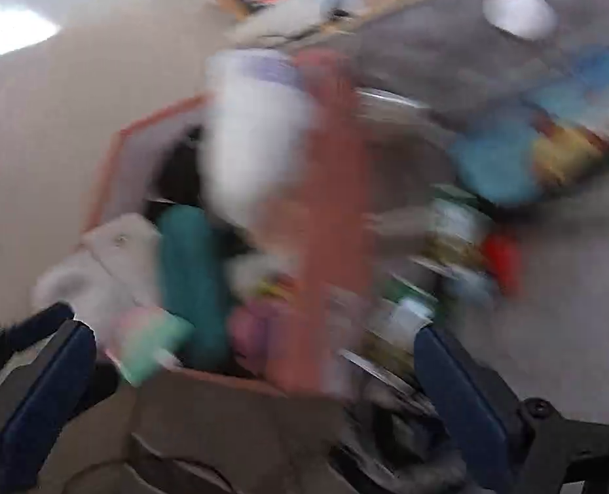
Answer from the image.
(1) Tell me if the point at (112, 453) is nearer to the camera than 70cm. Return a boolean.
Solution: true
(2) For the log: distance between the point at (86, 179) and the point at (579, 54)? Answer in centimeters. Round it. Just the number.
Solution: 62
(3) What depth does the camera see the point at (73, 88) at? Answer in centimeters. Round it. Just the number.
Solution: 51
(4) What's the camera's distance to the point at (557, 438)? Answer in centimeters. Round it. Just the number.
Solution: 7
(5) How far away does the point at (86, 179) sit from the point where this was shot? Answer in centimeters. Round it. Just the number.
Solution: 52
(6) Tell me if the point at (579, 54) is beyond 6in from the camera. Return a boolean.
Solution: true
